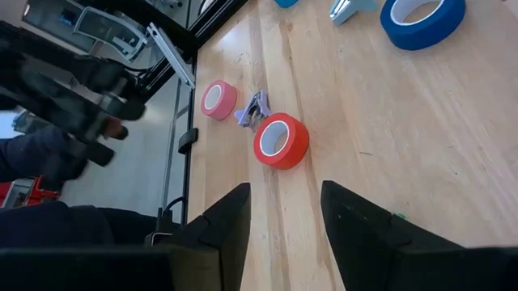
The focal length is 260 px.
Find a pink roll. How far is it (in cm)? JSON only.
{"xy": [220, 95], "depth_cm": 40.4}
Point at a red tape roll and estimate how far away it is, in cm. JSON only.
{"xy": [283, 157], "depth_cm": 27.5}
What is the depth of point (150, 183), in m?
2.54
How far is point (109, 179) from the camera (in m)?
3.46
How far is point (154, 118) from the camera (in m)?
3.05
